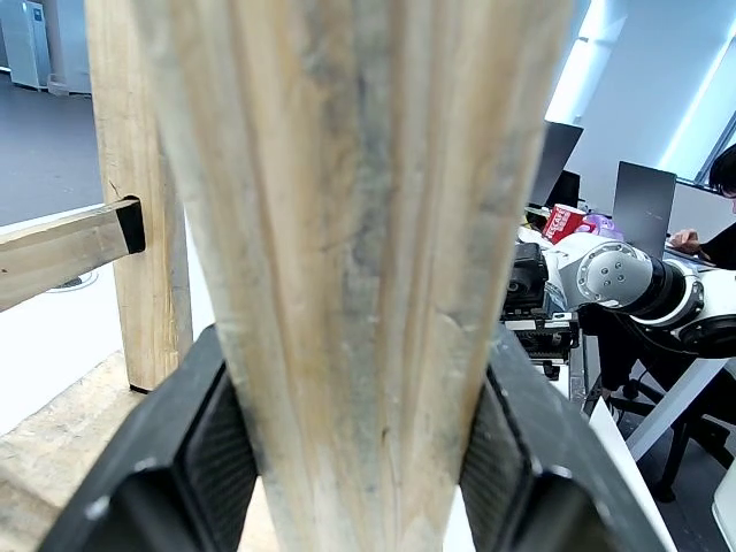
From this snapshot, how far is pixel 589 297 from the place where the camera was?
1.011ft

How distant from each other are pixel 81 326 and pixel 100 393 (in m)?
0.096

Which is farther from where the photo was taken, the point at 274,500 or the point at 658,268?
the point at 658,268

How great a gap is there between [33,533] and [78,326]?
0.178m

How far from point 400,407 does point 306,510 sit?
0.038m

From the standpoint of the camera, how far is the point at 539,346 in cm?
23.5

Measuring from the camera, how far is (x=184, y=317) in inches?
8.57

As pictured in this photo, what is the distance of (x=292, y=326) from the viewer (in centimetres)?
5.7

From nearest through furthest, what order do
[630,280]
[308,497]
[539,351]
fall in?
[308,497]
[539,351]
[630,280]

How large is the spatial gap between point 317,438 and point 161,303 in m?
0.179

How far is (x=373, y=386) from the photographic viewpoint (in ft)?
0.201

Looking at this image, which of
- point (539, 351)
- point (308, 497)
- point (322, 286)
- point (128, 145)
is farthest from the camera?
point (539, 351)

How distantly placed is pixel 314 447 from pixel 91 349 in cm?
29.5

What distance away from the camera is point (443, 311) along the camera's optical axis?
56mm

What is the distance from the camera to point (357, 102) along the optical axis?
0.041 meters

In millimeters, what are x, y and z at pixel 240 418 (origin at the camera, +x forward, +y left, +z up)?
(66, 24, -23)

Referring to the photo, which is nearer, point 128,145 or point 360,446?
point 360,446

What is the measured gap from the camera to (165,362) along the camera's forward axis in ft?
0.729

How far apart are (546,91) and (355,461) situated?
6.9 cm

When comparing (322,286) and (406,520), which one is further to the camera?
(406,520)

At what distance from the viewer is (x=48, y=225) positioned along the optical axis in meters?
0.149

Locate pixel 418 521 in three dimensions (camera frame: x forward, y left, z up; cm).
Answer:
(7.9, -1.2, -5.2)

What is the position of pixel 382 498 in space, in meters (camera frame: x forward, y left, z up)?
(0.075, -0.003, -0.044)
